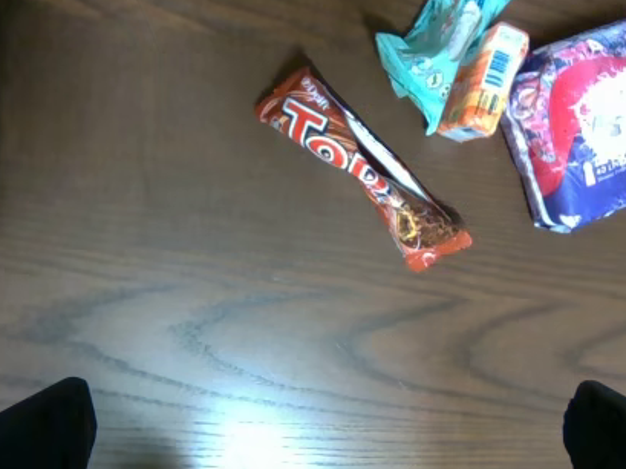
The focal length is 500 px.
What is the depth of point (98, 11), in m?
0.34
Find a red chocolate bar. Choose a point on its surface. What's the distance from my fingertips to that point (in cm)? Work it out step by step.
Where the fingertips would meet: pixel (322, 408), depth ≈ 9.5 cm
Red chocolate bar: pixel (300, 109), depth ≈ 32.5 cm
Ahead = object depth - fingertip depth = 32.5 - 9.5 = 23.0 cm
Right of the fingertips ≈ -1.6 cm
Down from the fingertips ≈ -11.3 cm
Total distance = √(ahead² + right² + down²) = √(23.0² + (-1.6)² + (-11.3)²) = 25.7 cm
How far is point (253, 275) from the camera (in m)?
0.36
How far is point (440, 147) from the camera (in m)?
0.38
